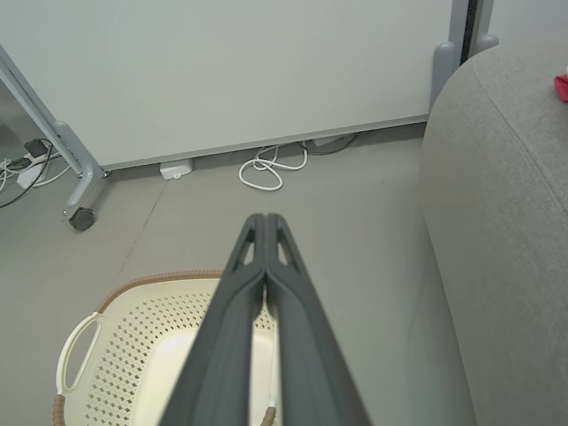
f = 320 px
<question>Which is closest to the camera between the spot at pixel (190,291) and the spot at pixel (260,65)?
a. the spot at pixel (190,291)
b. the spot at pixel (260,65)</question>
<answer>a</answer>
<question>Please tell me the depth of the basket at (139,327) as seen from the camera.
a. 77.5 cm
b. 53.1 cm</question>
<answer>b</answer>
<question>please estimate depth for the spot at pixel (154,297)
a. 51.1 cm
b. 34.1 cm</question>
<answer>a</answer>
